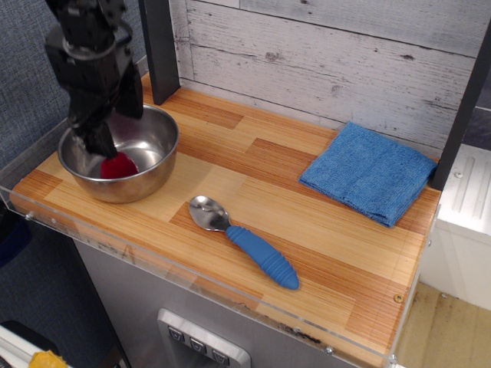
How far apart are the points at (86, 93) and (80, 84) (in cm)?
0.9
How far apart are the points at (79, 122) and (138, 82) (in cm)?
8.4
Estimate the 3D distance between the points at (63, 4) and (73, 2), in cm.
0.7
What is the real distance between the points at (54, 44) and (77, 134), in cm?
7.3
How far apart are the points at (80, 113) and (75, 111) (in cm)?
0.5
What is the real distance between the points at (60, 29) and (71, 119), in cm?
7.3
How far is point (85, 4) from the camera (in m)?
0.334
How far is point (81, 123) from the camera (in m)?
0.376
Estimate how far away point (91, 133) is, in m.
0.395
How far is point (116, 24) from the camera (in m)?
0.358
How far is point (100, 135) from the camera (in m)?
0.395
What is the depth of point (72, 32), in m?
0.348
